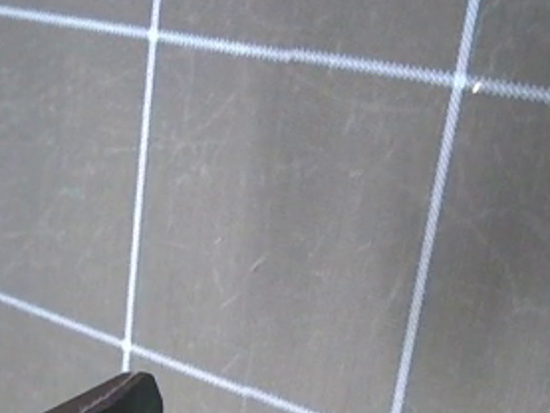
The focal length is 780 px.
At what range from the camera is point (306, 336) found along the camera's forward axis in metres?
0.243

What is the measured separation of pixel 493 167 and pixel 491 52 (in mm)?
30

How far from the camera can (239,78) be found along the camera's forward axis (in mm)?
252

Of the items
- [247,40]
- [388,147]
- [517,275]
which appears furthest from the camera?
[247,40]

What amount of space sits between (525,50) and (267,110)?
0.082 meters

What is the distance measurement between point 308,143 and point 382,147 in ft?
0.082

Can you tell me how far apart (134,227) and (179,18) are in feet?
0.235

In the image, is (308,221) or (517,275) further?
(308,221)

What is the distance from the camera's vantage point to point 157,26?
0.269 m

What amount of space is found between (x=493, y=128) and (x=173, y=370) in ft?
0.463

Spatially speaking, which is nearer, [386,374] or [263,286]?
[386,374]

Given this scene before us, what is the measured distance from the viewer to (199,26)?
0.852ft

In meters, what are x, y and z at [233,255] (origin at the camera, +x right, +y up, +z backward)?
(-0.013, -0.016, -0.258)

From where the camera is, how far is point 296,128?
24.1 centimetres

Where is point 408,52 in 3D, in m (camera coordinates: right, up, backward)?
(0.037, 0.042, -0.218)

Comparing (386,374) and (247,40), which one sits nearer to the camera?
(386,374)

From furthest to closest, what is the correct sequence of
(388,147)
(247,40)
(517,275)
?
(247,40) > (388,147) > (517,275)

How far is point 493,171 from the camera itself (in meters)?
0.205

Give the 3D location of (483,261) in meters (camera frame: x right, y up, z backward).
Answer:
(0.057, -0.015, -0.208)

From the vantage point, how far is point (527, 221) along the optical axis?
0.200m

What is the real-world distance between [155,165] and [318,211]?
66mm

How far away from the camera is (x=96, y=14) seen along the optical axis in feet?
0.934

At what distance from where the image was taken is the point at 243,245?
25.5cm
